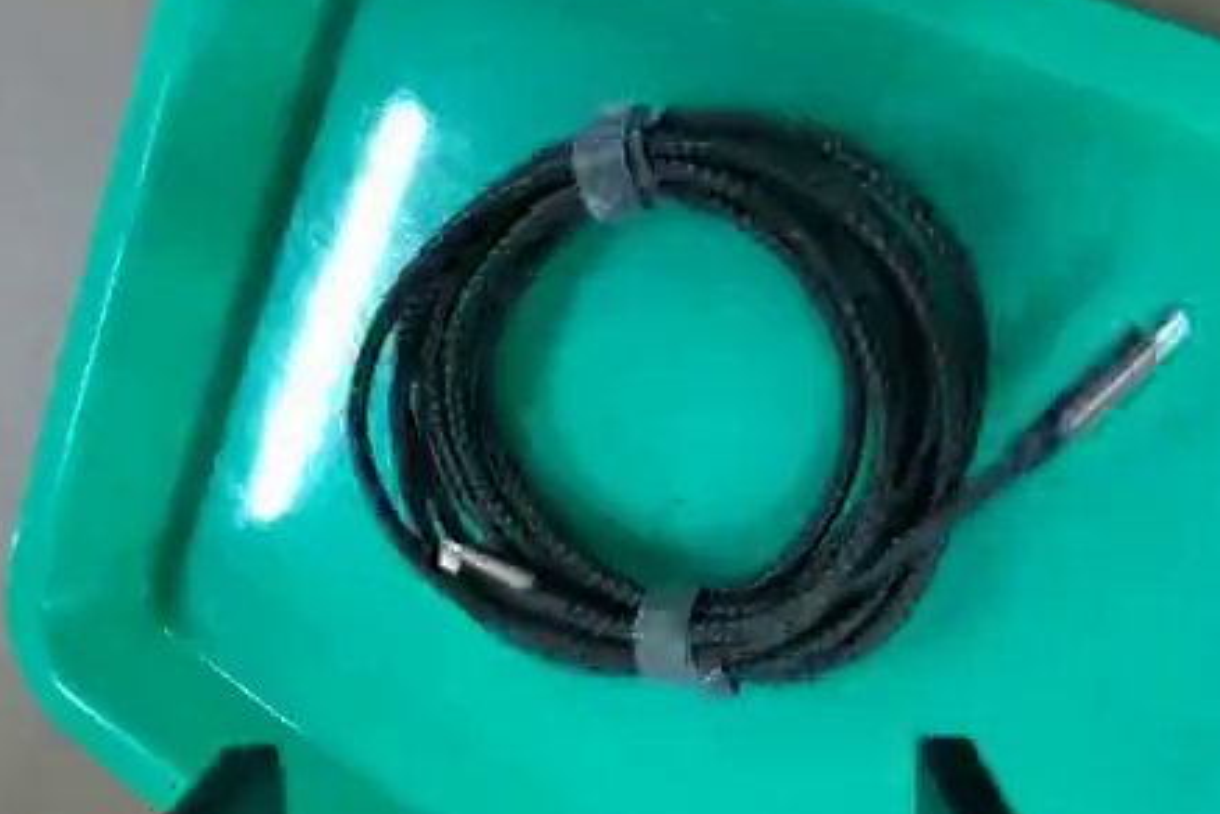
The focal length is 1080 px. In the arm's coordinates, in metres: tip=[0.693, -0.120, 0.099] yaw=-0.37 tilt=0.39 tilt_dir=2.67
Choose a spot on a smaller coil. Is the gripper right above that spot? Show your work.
Smaller coil: at (917, 366)
Spot straight below the gripper: (758, 612)
Error right in the picture: about 0.031 m
Error up in the picture: about 0.051 m
Picture right, in the arm's axes = (cos(yaw), sin(yaw)) = (cos(-0.37), sin(-0.37)) = (0.932, -0.362)
Picture up, in the arm's axes = (-sin(yaw), cos(yaw)) = (0.362, 0.932)
Move = error right * picture right + error up * picture up = 0.031 * (0.932, -0.362) + 0.051 * (0.362, 0.932) = (0.047, 0.036) m
Target = tip + move = (0.693, -0.120) + (0.047, 0.036) = (0.740, -0.084) m
Length of the move = sqrt(0.047^2 + 0.036^2) = 0.059 m
Lined up (within 0.02 m)? 0.059 >= 0.02, so no
